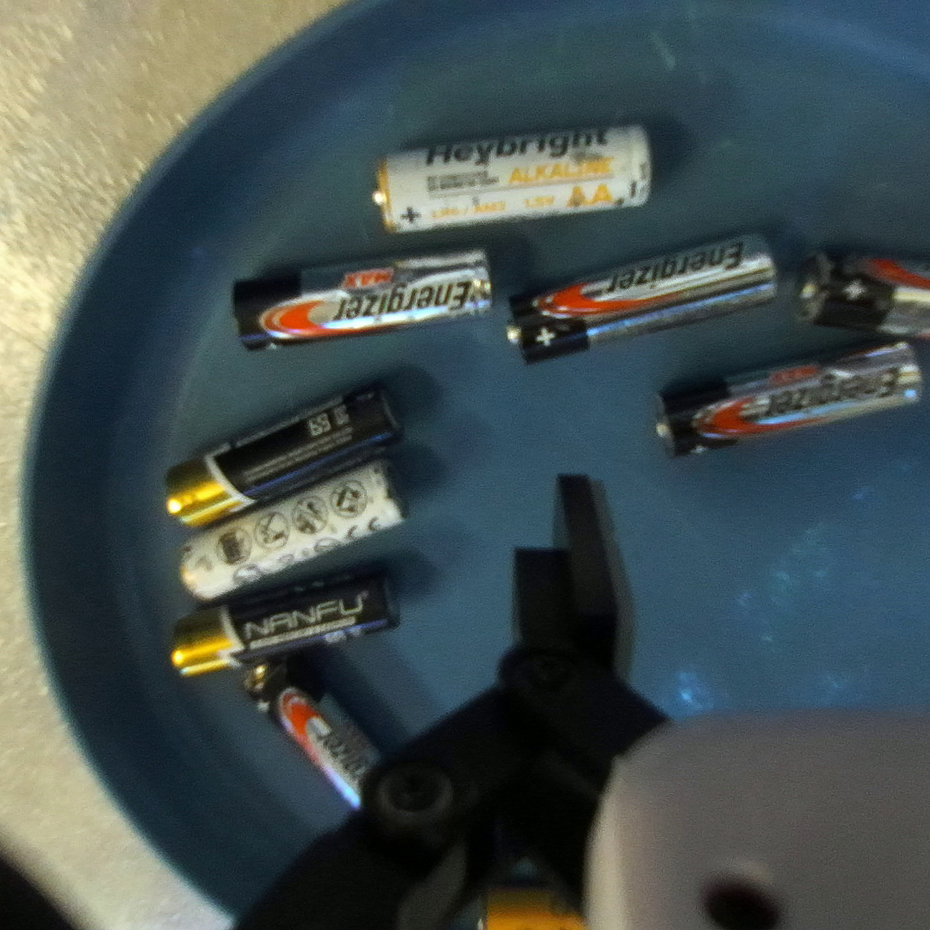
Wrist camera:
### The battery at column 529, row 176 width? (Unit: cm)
1.5 cm

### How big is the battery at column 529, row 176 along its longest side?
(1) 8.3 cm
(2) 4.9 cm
(2) 4.9 cm

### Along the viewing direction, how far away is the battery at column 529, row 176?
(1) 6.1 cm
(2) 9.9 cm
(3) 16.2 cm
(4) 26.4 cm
(3) 16.2 cm

